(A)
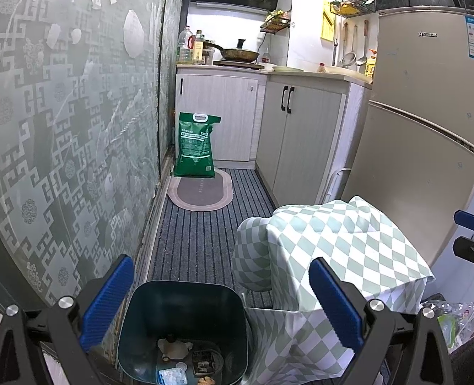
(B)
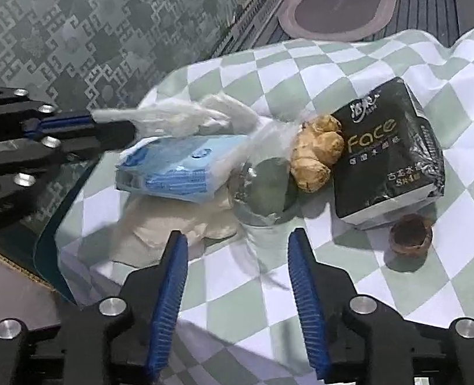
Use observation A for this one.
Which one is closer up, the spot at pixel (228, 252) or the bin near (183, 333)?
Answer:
the bin near (183, 333)
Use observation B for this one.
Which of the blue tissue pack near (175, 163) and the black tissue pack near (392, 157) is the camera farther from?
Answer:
the blue tissue pack
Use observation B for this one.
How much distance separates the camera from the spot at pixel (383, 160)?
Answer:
~16.4 centimetres
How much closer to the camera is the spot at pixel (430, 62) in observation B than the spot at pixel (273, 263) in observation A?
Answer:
9.7 centimetres
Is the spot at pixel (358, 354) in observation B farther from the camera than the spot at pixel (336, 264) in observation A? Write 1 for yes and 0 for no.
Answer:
0
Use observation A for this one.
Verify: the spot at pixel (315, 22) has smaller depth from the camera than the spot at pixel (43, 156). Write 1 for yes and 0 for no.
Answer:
0
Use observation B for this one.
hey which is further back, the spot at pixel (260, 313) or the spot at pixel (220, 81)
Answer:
the spot at pixel (220, 81)
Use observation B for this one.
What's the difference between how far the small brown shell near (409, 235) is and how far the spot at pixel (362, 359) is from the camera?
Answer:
~8.9 centimetres
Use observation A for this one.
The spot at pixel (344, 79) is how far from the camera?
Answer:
~51.9 centimetres
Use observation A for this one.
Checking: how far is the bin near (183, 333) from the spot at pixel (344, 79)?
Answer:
~85.4 centimetres
